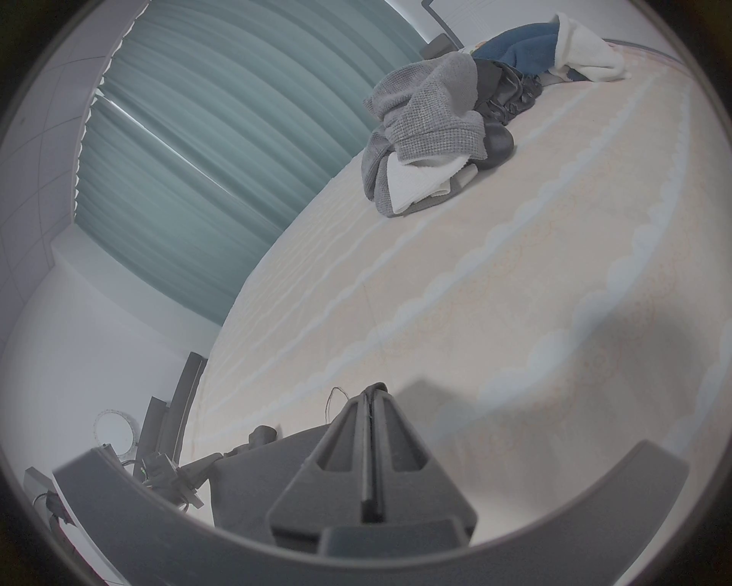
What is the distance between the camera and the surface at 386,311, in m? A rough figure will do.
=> 0.16
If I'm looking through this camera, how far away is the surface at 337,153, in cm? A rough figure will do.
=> 116
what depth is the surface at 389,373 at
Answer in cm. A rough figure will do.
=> 13
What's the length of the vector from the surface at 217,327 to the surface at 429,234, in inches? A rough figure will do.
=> 109
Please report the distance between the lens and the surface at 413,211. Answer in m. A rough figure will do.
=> 0.21
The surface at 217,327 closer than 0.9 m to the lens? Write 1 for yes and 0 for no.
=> 0
